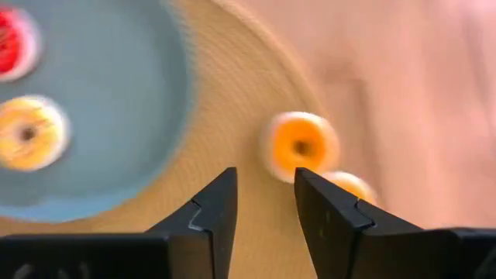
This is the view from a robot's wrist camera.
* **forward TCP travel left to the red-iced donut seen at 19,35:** 94 mm.
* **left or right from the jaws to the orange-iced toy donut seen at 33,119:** Left.
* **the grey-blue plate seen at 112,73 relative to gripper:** Left 109 mm; up 36 mm; forward 93 mm.
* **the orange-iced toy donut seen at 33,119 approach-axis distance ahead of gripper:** 65 mm.
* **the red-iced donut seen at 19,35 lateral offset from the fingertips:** Left 170 mm.
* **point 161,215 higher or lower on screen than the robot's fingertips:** Lower.
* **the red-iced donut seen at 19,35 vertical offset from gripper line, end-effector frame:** Up 62 mm.
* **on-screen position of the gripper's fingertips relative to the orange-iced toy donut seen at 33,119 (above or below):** Below.
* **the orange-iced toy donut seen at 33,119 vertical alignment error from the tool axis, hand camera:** Up 9 mm.
